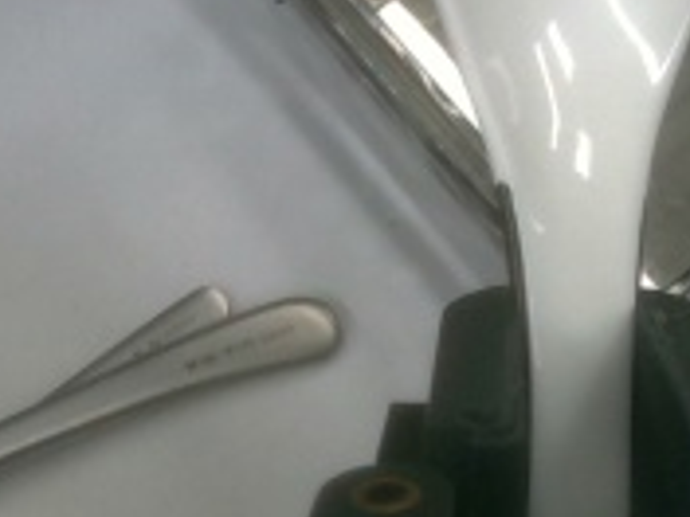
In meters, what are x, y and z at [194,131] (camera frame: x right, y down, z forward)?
(-0.040, -0.035, 0.248)

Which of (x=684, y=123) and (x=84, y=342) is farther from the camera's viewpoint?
(x=84, y=342)

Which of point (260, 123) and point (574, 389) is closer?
point (574, 389)

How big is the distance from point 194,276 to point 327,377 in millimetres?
46

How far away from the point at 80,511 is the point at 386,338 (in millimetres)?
90

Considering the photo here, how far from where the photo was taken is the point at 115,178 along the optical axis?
24.9cm

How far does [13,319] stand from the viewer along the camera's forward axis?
24.6 cm

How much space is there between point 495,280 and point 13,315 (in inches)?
5.11

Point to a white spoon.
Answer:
(570, 80)

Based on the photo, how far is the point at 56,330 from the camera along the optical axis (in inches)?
9.55

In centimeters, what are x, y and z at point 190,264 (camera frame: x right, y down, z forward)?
(-4.0, 0.2, 24.0)

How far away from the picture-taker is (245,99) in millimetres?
247

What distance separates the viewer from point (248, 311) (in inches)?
9.02

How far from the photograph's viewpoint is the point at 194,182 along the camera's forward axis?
0.801 ft

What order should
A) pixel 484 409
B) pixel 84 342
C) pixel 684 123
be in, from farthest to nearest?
pixel 84 342, pixel 684 123, pixel 484 409

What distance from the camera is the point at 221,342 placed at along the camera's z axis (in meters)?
0.227

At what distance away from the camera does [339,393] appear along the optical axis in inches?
8.81
